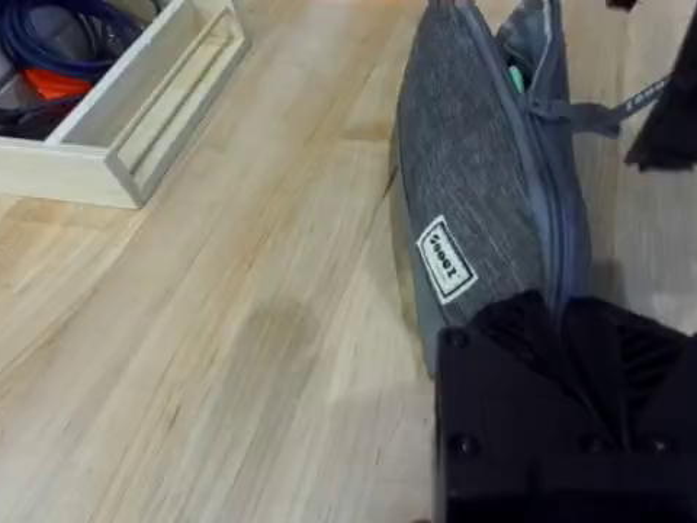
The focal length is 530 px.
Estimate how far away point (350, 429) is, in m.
0.238
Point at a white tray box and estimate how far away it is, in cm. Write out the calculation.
Pixel: (113, 116)
Endpoints: (16, 194), (245, 45)
Size in the image = √((245 − 16)² + (194 − 45)²) = 273 px
Real size ≈ 18.9 cm
Depth = focal length × real size / size in the image = 530 × 18.9 / 273 = 36.7 cm
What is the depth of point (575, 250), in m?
0.203
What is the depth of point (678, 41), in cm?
40.2
